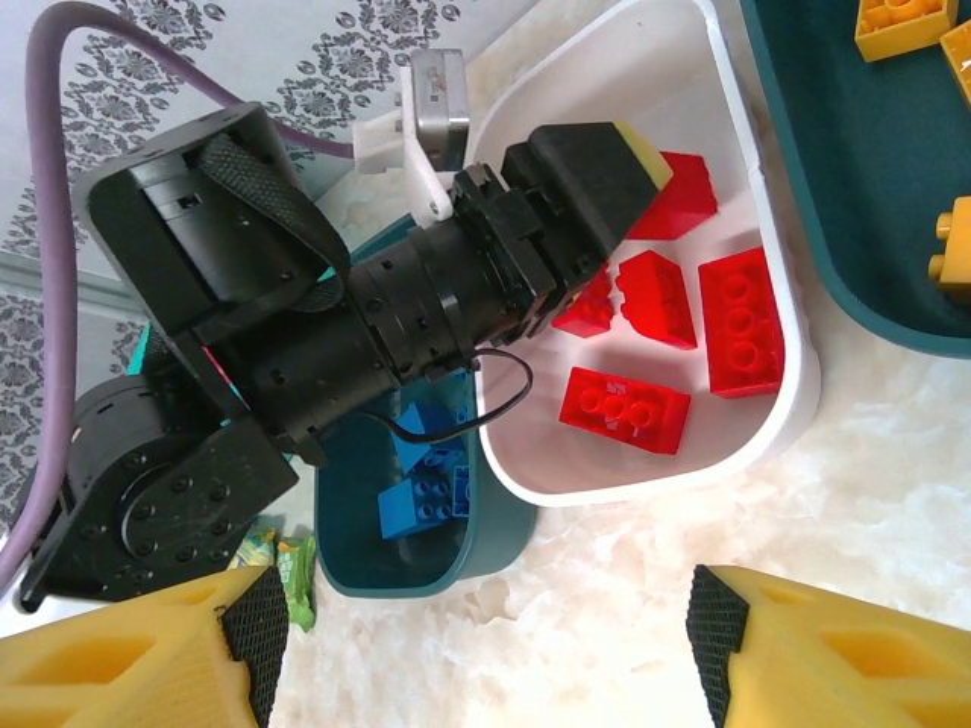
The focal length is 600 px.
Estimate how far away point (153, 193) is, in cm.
17.7
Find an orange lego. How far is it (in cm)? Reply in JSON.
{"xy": [891, 26], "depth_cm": 24.7}
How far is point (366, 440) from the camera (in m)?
0.461
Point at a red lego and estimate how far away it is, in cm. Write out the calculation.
Pixel: (634, 413)
Edges: (564, 396), (683, 426)
Span in the image = √((683 - 564)² + (426 - 396)²) = 123 px
True span ≈ 6.7 cm
Depth = focal length × true span / span in the image = 600 × 6.7 / 123 = 32.7 cm
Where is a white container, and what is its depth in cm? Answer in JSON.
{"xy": [648, 67], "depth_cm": 33.0}
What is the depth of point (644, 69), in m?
0.332
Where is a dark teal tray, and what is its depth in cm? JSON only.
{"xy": [874, 135], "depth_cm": 26.3}
